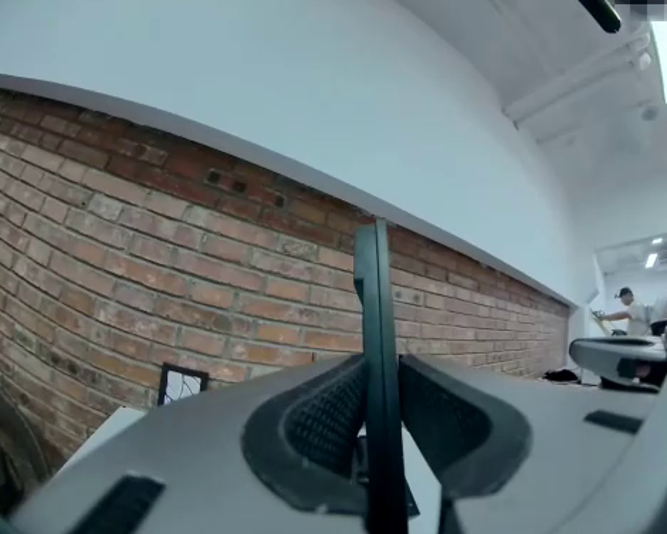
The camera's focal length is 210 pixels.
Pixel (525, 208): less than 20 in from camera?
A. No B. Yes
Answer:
A. No
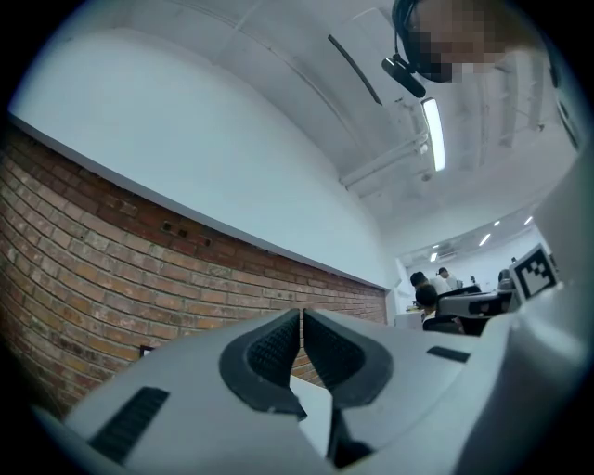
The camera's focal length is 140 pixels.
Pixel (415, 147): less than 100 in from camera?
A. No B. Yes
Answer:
B. Yes
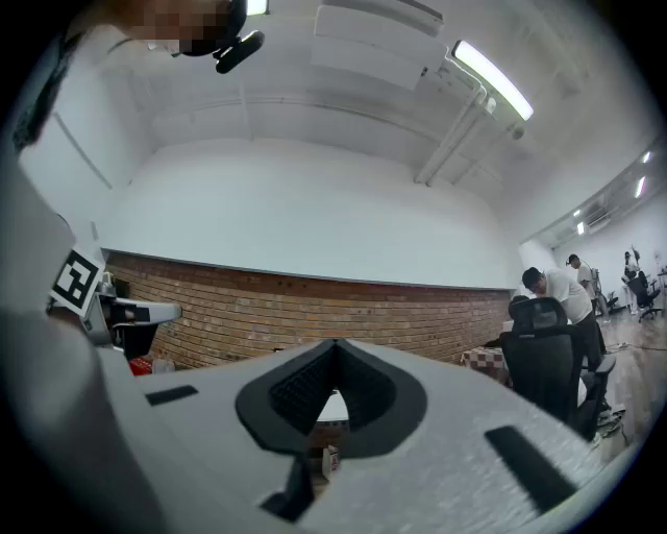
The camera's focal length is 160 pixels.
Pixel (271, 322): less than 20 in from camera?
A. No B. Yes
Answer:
A. No
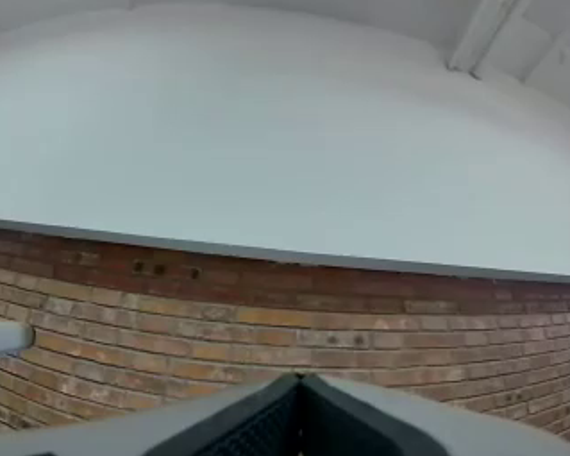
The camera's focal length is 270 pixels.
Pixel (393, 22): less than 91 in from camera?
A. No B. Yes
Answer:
B. Yes
